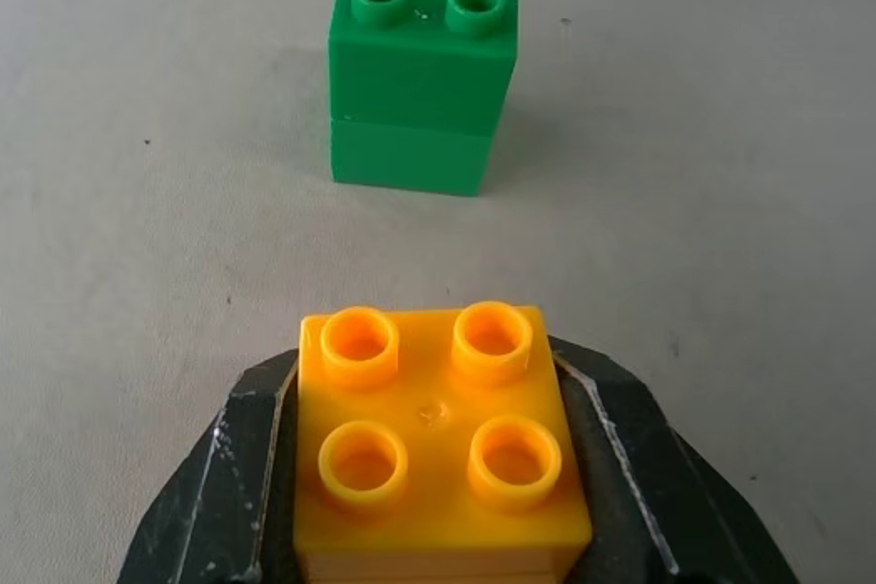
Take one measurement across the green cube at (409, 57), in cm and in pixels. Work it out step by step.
True span ≈ 3.1 cm
Endpoints: (328, 55), (515, 61)
Span in pixels = √((515 - 328)² + (61 - 55)²) = 187 px
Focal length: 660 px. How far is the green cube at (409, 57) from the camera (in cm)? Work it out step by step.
Distance = focal length × true span / span in pixels = 660 × 3.1 / 187 = 10.9 cm
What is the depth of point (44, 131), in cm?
14.0
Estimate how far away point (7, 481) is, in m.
0.105
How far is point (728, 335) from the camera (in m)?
0.114
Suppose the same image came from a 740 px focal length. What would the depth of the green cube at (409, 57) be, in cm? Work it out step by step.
Distance = focal length × true span / span in pixels = 740 × 3.1 / 187 = 12.3 cm
